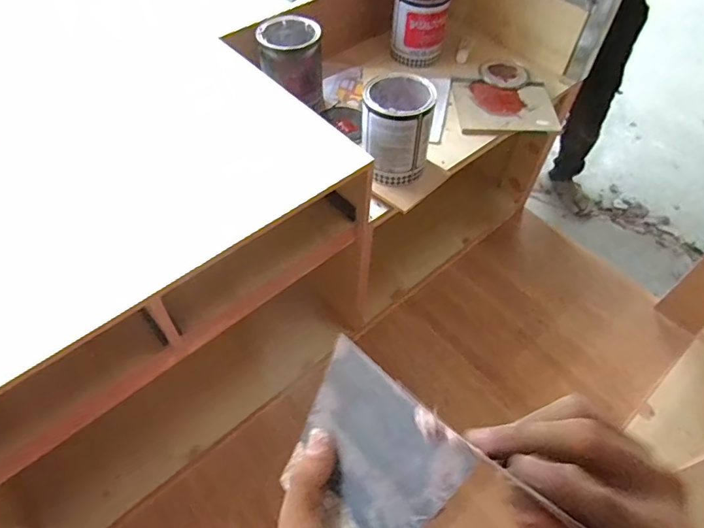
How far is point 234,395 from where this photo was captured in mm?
1686

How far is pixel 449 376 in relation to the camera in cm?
162.2

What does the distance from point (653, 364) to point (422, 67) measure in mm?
1288

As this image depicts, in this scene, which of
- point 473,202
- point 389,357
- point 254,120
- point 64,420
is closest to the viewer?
point 64,420

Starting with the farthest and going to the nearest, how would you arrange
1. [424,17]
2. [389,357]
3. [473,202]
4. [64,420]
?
[473,202]
[389,357]
[424,17]
[64,420]

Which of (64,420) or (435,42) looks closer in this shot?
(64,420)

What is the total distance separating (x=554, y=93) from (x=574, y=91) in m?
0.066

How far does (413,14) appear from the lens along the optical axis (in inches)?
57.13

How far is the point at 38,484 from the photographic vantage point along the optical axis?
47.45 inches

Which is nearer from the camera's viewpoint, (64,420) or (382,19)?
(64,420)

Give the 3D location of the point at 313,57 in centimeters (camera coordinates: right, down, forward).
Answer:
(-10.2, -54.3, 128.6)

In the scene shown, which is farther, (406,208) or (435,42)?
(435,42)

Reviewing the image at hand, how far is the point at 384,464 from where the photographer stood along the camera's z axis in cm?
26.6

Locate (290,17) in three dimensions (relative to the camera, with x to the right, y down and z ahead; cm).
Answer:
(-16.6, -66.6, 131.6)

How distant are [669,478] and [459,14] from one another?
1.759 metres

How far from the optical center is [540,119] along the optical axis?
55.52 inches

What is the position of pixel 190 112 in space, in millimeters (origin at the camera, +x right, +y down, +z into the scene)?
(-396, -371, 1194)

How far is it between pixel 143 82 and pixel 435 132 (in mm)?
786

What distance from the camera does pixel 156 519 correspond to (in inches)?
50.70

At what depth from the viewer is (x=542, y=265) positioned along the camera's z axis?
190.5cm

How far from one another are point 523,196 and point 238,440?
1406 millimetres

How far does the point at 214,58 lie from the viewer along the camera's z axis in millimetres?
1241

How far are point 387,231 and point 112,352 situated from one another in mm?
989
